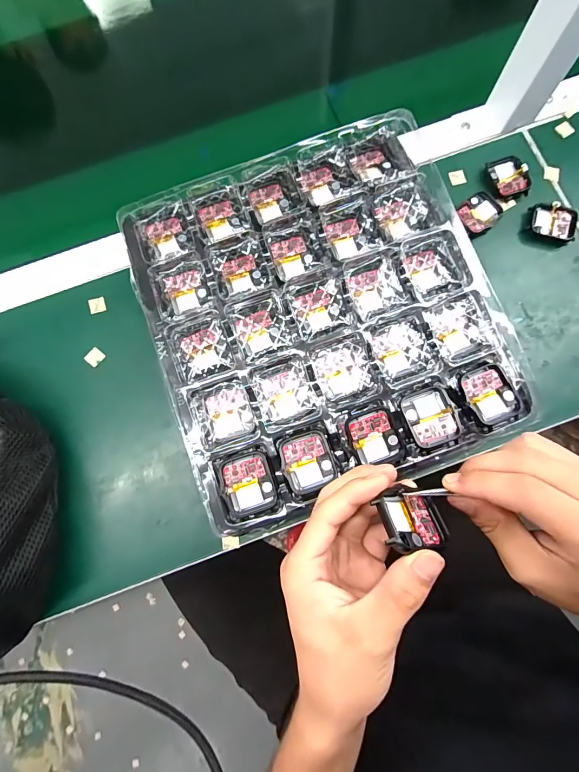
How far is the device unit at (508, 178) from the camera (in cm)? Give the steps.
Endpoints: (503, 158), (516, 200)
True span: about 4.6 cm
Span in the image = sqrt((516 - 503)^2 + (200 - 158)^2) = 44 px
Focal length: about 370 px
Distance from the camera = focal length * true span / span in the image = 370 * 4.6 / 44 = 38.7 cm
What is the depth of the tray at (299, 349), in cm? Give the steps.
Endpoints: (293, 145), (415, 477)
True span: about 28.9 cm
Span in the image = sqrt((415 - 293)^2 + (477 - 145)^2) = 354 px
Distance from the camera = focal length * true span / span in the image = 370 * 28.9 / 354 = 30.2 cm
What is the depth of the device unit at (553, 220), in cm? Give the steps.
Endpoints: (528, 222), (578, 222)
True span: about 5.1 cm
Span in the image = 578 - 528 = 50 px
Distance from the camera = focal length * true span / span in the image = 370 * 5.1 / 50 = 37.7 cm
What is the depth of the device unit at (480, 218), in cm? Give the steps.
Endpoints: (464, 227), (497, 201)
True span: about 4.3 cm
Span in the image = sqrt((497 - 464)^2 + (227 - 201)^2) = 42 px
Distance from the camera = focal length * true span / span in the image = 370 * 4.3 / 42 = 37.9 cm
